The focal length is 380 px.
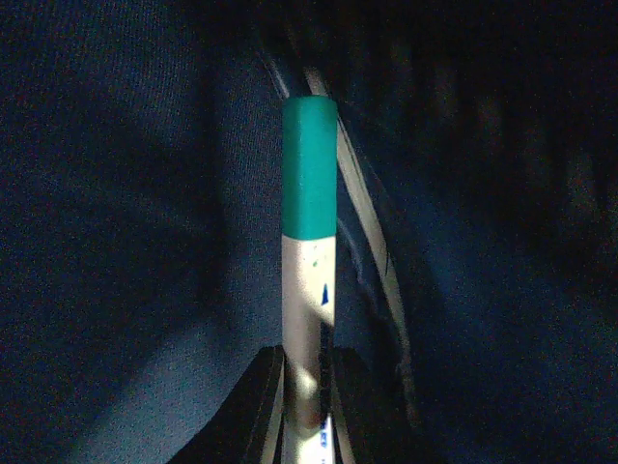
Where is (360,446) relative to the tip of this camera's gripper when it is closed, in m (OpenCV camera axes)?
(0.007, -0.004, -0.042)

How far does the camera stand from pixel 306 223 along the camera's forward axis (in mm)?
85

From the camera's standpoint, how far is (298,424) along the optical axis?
87 mm

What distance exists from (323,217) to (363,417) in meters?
0.042

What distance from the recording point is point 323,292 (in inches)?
3.49

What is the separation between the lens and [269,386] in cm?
7.2

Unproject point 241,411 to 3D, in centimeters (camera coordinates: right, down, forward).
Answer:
(-1.1, 3.0, 6.3)

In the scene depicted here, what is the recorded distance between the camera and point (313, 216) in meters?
0.085

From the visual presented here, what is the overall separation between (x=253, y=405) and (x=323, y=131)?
5.6cm

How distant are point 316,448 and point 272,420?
30 millimetres

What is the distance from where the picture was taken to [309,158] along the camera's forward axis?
8.3 cm

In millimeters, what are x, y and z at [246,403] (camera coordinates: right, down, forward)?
(-10, 29, 65)

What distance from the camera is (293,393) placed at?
0.087m

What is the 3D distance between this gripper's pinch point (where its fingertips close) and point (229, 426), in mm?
39

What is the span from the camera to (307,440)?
0.288 feet

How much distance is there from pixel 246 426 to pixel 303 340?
1.16 inches

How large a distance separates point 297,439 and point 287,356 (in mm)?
20

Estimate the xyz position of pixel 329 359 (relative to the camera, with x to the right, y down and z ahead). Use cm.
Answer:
(0.6, 2.9, 8.8)

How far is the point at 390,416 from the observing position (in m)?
0.061
